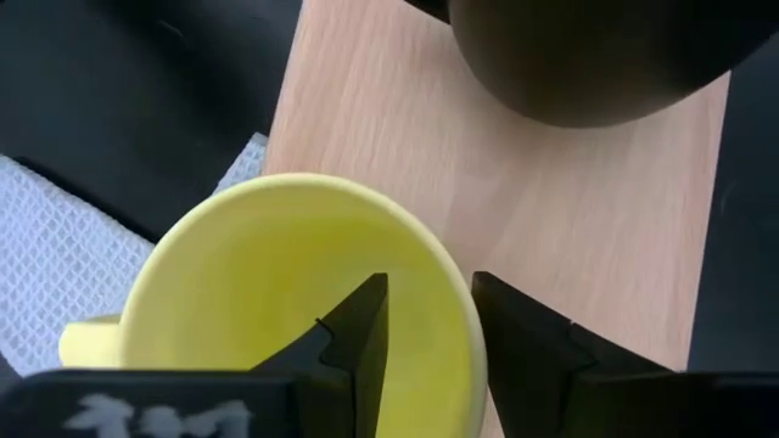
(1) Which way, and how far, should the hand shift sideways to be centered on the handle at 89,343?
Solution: Compared with the fingertips, the handle at 89,343 sits off to the side by 3.7 inches left.
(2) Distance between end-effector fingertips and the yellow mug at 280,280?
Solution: The straight-line distance between the gripper tips and the yellow mug at 280,280 is 2.1 inches.
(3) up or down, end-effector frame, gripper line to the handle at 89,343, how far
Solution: In the gripper's frame, the handle at 89,343's up/down displacement from the approach line is 0.6 inches down.
